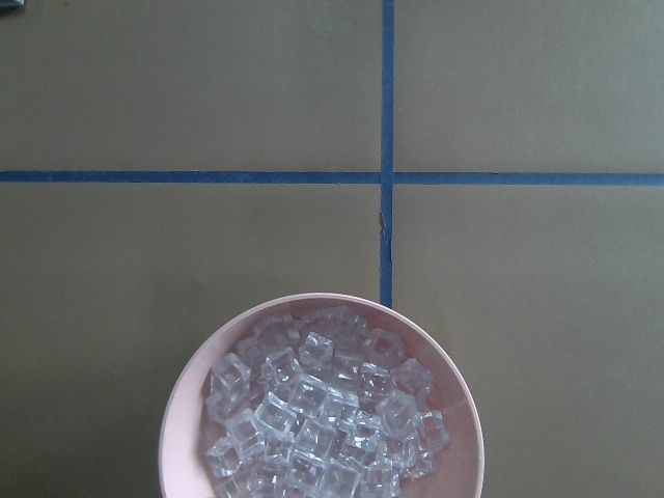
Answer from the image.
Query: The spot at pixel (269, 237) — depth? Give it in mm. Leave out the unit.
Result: 407
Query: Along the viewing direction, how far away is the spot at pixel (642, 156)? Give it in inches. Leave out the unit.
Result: 15.9
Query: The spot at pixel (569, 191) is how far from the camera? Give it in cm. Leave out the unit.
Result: 40.4
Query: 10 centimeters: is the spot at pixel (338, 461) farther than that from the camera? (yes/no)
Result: yes
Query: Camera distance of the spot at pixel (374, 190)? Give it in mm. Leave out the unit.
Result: 408
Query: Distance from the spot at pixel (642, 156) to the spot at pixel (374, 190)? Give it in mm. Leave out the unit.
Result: 229
